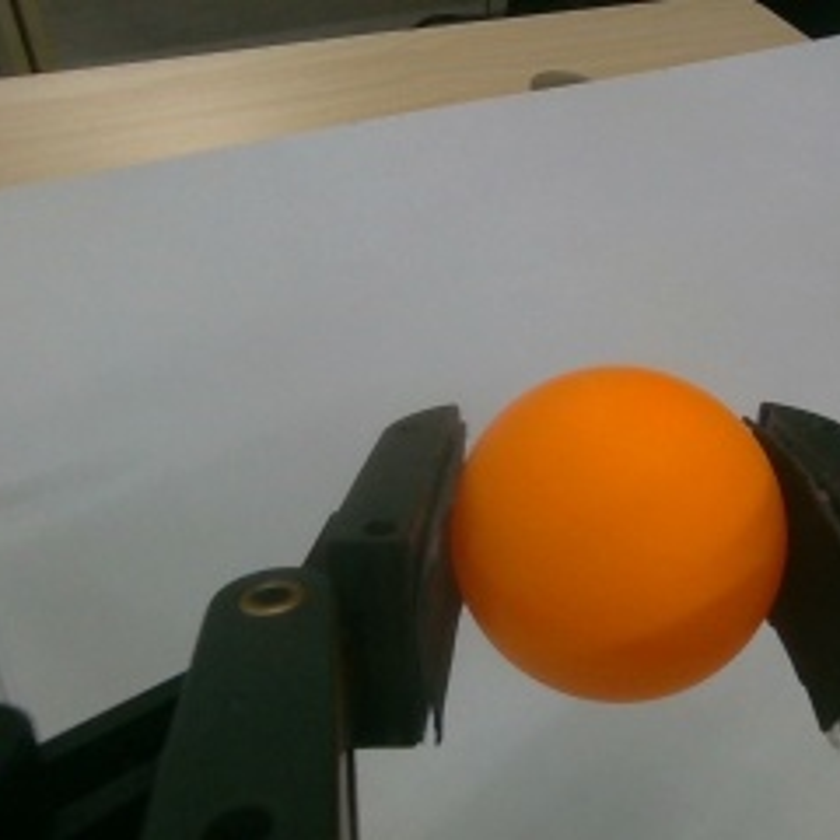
I'm curious how wide the orange ball at [621, 523] is. [mm] 34 mm
